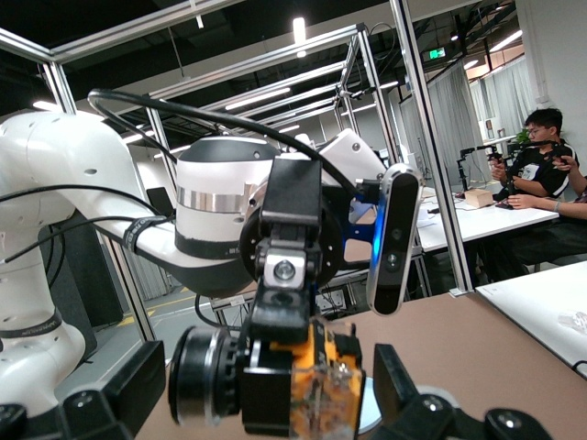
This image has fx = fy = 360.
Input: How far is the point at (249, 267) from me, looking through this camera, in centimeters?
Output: roughly 25.2 cm
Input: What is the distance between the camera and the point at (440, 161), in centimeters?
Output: roughly 117.4 cm
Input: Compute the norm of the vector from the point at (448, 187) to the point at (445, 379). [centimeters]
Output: roughly 62.9 cm
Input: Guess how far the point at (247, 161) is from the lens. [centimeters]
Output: roughly 28.8 cm
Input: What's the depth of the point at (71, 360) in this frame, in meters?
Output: roughly 0.635 m
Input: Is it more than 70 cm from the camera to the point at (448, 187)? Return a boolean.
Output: true
